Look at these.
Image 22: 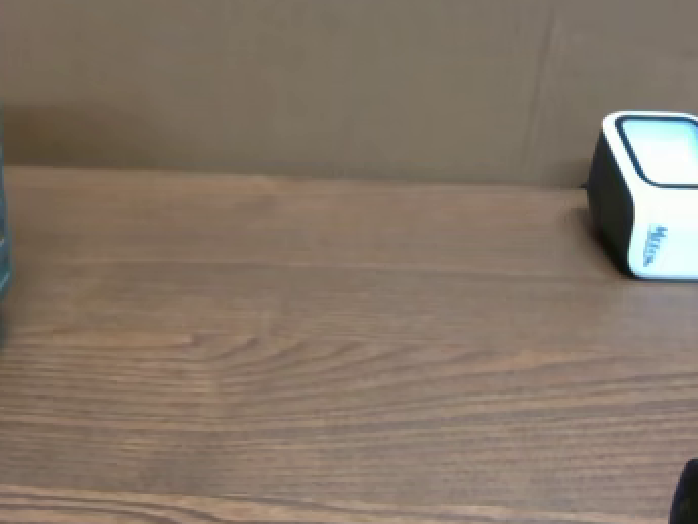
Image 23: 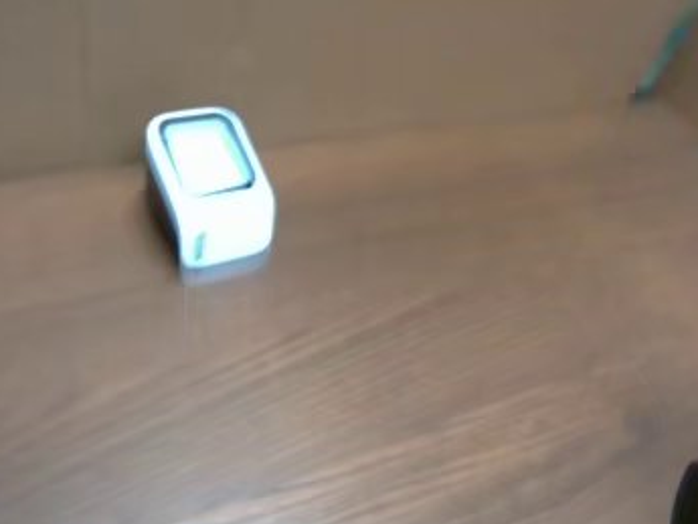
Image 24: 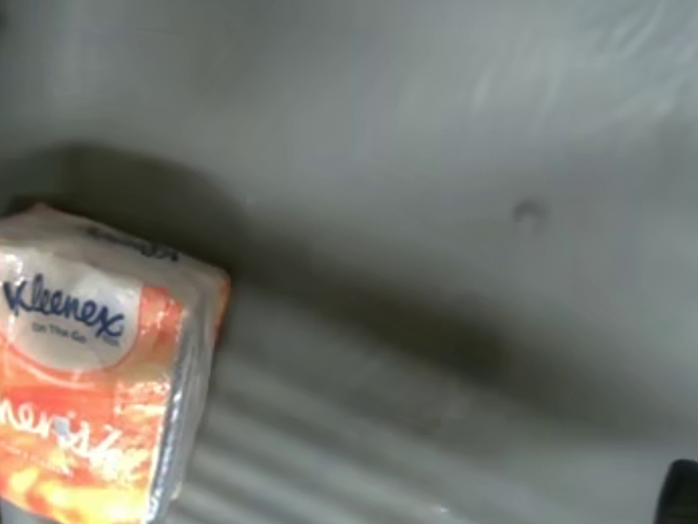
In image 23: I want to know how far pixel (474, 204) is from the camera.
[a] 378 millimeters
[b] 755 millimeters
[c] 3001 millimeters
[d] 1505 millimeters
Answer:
b
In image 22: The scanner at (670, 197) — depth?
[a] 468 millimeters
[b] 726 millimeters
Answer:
a
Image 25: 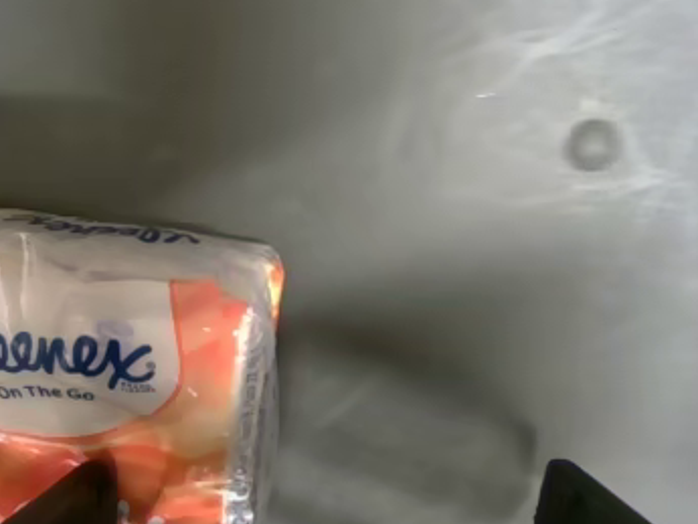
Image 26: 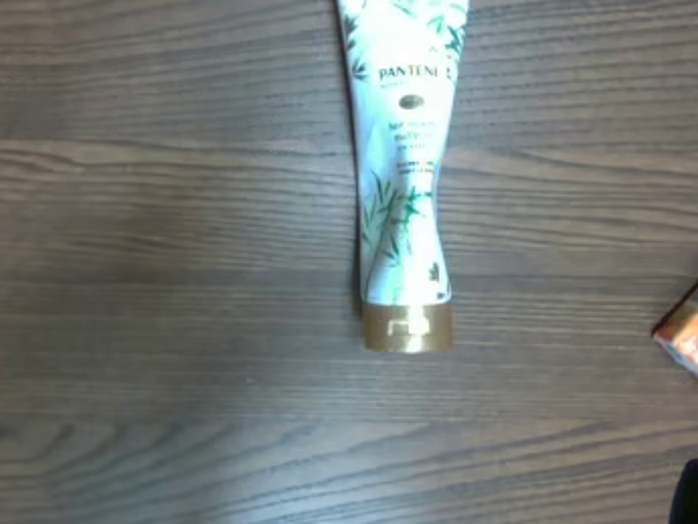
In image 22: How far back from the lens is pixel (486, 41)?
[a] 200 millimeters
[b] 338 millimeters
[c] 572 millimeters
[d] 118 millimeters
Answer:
c
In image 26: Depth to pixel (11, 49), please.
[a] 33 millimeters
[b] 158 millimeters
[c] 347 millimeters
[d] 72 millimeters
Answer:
c
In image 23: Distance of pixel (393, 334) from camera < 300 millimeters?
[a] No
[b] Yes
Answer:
a
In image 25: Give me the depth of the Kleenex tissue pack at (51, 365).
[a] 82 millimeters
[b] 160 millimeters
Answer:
a
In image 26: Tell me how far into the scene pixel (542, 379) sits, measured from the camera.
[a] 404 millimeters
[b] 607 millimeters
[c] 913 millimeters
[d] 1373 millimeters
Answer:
a
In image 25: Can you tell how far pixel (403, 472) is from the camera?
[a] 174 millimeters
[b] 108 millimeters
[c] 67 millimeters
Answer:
b
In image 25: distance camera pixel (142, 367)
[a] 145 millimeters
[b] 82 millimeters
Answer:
b
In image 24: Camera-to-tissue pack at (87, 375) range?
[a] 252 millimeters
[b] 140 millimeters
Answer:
b
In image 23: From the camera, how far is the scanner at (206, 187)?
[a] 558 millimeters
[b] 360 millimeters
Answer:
a
